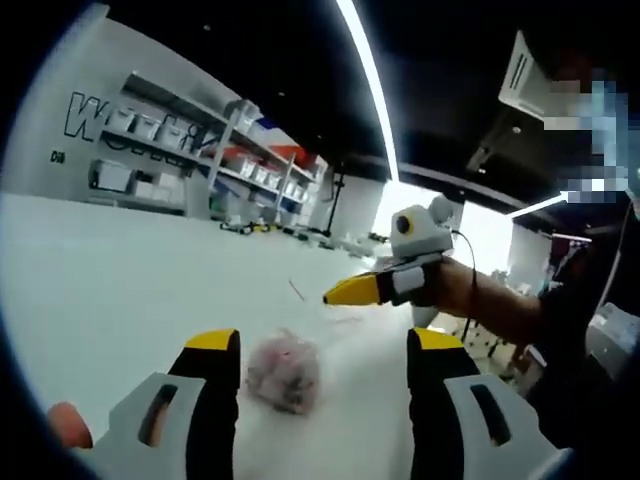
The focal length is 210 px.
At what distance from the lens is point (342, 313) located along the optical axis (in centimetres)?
44.2

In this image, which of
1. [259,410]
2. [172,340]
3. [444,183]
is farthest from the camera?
[444,183]

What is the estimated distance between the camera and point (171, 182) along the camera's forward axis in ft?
5.698

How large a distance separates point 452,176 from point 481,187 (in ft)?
2.732

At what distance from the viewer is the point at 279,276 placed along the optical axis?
584 mm

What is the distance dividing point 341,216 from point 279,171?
2.479m

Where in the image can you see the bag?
(284, 372)

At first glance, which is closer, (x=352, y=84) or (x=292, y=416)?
(x=292, y=416)

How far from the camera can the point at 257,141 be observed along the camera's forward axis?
2658mm

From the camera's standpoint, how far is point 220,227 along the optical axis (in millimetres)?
1045

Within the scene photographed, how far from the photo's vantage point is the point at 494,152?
261.5 centimetres

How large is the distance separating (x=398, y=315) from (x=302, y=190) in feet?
12.594

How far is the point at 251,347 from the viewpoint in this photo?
0.229 m

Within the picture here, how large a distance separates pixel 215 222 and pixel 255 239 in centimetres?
37.3

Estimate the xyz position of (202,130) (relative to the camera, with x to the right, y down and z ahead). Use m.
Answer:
(-1.628, -1.490, 2.205)

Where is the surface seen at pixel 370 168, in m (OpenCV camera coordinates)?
(1.236, -1.935, 5.272)

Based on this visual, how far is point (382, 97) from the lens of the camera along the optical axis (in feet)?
6.735

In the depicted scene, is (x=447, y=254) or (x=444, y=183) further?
(x=444, y=183)
